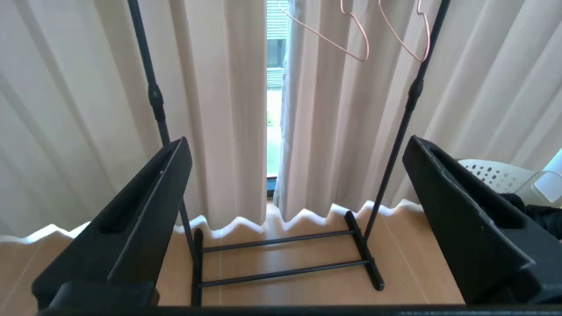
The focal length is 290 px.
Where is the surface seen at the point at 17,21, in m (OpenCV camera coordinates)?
(-0.707, -0.371, 0.781)

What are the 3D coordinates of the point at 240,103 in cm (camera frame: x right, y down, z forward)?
(-13.4, -19.5, 102.3)

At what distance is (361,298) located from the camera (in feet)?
3.816

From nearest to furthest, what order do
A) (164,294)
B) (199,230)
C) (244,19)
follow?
(244,19) → (164,294) → (199,230)

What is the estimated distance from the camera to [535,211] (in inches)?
44.08

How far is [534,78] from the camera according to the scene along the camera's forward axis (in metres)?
1.112

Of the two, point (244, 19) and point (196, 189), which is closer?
point (244, 19)

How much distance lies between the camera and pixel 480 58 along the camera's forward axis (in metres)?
1.023

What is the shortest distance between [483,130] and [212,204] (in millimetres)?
1233

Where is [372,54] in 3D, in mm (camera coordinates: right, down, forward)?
(324, -354, 981)

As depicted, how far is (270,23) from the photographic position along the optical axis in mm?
863

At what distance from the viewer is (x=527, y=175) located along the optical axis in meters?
1.291

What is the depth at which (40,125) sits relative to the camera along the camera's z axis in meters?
0.985

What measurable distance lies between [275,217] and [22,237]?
1.194 m

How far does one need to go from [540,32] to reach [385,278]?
1.082 meters

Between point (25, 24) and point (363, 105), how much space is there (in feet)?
3.547

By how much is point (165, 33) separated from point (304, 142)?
2.005 feet

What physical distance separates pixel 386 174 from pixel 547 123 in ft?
2.855

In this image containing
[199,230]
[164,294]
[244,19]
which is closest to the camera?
[244,19]

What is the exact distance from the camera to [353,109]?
1110 mm

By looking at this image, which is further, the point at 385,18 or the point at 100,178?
the point at 100,178

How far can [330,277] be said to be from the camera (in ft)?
4.028

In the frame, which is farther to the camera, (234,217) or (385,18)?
(234,217)
